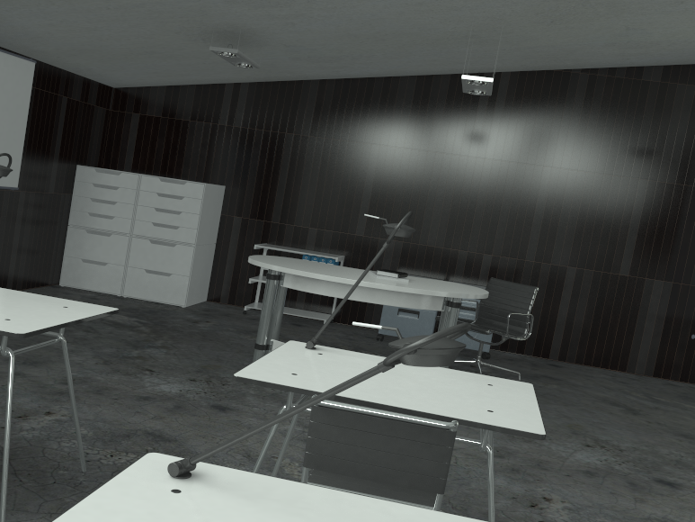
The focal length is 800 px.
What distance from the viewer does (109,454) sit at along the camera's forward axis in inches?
132

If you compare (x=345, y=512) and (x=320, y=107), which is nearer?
(x=345, y=512)

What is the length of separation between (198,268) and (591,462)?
430 centimetres

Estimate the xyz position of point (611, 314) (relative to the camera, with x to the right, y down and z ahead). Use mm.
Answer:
(2414, 488, 7361)

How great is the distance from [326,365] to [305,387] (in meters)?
0.34

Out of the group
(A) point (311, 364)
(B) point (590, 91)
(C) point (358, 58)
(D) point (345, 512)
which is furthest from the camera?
(B) point (590, 91)

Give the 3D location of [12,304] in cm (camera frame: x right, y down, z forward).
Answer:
(-123, 16, 289)

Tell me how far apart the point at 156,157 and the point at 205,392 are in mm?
4002

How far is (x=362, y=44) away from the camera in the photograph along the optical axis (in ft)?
20.3

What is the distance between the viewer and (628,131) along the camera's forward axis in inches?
285

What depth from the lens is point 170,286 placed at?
7.38 m

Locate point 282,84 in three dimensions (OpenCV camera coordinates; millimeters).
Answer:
(-632, -1722, 7739)

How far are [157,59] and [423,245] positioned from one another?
116 inches

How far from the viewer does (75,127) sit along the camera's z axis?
24.2 feet

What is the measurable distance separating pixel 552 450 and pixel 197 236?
158 inches

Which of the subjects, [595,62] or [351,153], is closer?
[595,62]

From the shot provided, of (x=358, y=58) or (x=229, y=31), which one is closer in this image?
(x=229, y=31)

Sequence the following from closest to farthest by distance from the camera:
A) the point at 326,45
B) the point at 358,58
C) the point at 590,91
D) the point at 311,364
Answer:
the point at 311,364 < the point at 326,45 < the point at 358,58 < the point at 590,91

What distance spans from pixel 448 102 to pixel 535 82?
0.81m

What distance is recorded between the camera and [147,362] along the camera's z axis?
16.6 ft

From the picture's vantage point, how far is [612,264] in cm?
732

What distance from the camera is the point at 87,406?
13.0 feet

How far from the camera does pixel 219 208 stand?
25.6ft
